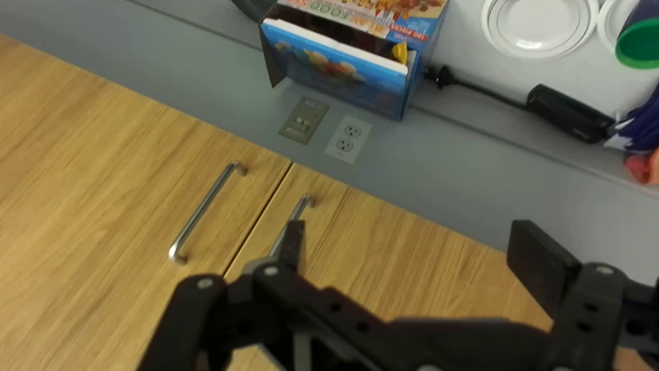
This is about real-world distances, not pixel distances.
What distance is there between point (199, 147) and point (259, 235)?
0.12 m

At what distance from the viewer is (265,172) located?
14.96 inches

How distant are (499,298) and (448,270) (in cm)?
4.7

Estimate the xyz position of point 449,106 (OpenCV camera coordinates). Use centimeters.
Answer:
(26.4, -17.7, 84.0)

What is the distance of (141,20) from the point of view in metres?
1.01

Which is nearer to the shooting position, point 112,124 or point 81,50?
point 112,124

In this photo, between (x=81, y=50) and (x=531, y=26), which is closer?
(x=531, y=26)

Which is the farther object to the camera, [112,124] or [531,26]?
[531,26]

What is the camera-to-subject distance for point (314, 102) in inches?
34.05

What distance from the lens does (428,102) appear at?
0.85 meters

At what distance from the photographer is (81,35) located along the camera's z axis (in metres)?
1.00

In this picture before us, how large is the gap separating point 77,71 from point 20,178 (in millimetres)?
140

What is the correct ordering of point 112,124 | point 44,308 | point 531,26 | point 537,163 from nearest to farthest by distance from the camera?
point 44,308 < point 112,124 < point 531,26 < point 537,163

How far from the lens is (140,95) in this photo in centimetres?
42.3

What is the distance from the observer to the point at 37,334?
320mm

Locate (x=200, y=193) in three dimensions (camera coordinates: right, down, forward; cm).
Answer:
(-12.8, 0.7, 37.0)

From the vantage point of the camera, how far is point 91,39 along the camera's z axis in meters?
0.99

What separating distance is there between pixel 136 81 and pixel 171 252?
0.76 m

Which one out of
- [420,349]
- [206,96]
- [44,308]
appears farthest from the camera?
[206,96]

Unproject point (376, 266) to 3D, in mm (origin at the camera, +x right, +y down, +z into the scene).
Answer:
(40, 71, 337)

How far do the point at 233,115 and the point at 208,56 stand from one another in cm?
19.4

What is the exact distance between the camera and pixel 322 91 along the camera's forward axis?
34.24 inches

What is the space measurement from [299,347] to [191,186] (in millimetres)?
307
